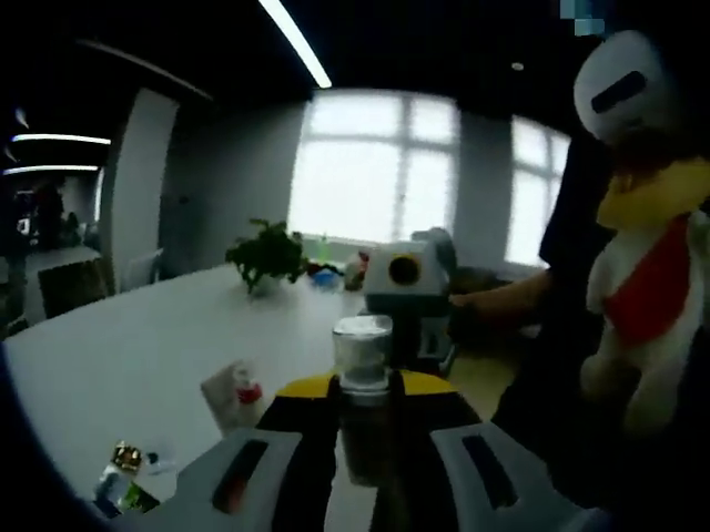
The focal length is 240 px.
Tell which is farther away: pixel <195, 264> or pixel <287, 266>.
For pixel <195, 264> versus pixel <287, 266>, the deeper object is pixel <195, 264>.
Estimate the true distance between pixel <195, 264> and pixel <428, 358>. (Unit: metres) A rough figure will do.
As the crow flies, pixel <195, 264> to pixel <428, 358> is 3.5 meters.
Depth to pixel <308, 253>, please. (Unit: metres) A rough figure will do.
In this image, the depth of pixel <308, 253> is roughly 2.5 meters.
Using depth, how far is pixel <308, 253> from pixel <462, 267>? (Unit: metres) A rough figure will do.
The straight-line distance between pixel <308, 253> and pixel <462, 267> is 1.7 meters.
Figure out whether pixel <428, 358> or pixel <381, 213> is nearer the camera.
Between pixel <381, 213> and pixel <428, 358>, the lens is nearest to pixel <428, 358>.
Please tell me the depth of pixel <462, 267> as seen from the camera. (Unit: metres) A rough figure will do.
The z-distance from the camera to pixel <462, 267> is 2.4 meters.
